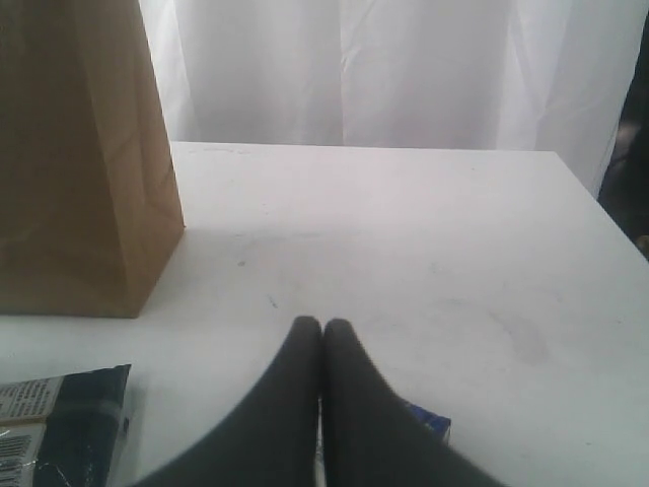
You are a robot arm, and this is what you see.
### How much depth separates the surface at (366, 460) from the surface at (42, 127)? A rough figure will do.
10 inches.

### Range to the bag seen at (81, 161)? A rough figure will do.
13 inches.

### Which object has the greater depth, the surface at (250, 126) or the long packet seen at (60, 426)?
The surface at (250, 126).

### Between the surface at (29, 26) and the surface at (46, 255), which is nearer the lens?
The surface at (29, 26).

